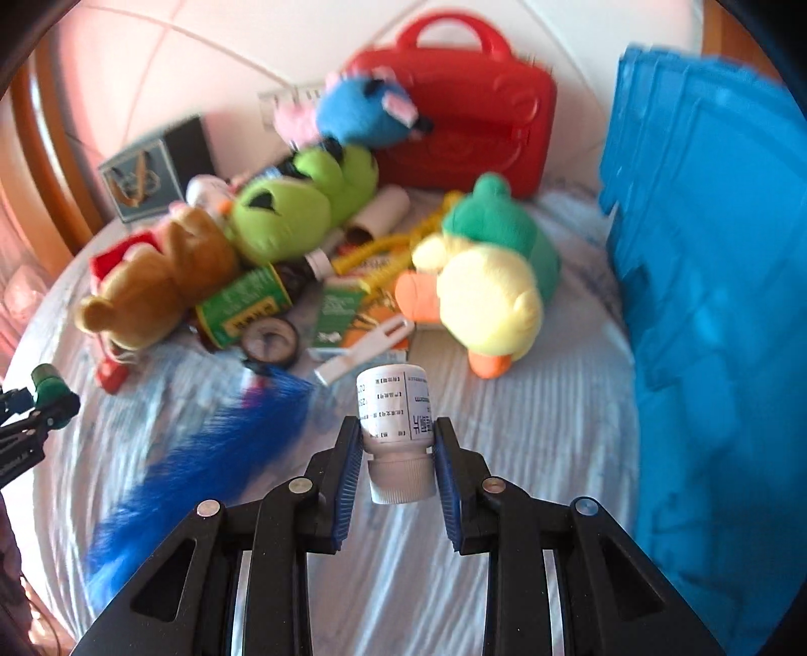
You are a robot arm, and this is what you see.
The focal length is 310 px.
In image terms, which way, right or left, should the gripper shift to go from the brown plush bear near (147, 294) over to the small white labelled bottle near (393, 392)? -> Right
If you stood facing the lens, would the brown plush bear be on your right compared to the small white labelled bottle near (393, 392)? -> Yes
